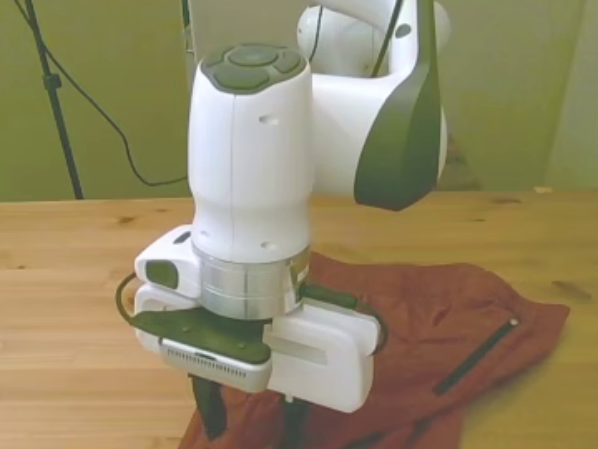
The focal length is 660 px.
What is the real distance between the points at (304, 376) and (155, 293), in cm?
13.5
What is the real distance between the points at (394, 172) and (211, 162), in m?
0.14
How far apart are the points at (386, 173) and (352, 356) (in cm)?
13.3
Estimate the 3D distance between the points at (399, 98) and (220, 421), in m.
0.32
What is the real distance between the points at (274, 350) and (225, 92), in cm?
20.0
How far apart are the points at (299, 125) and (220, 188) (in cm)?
6.5
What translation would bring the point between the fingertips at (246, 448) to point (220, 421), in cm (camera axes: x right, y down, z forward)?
-2.4, -2.2, 0.5
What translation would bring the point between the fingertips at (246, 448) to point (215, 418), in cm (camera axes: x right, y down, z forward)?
-2.8, -2.9, -0.7
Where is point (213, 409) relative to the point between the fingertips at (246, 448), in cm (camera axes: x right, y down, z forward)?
-2.8, -3.8, -1.5
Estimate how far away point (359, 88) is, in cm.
48.5
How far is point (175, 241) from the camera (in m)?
0.51
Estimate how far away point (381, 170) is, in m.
0.47
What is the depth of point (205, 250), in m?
0.46
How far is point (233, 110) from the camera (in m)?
0.40
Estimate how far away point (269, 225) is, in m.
0.44
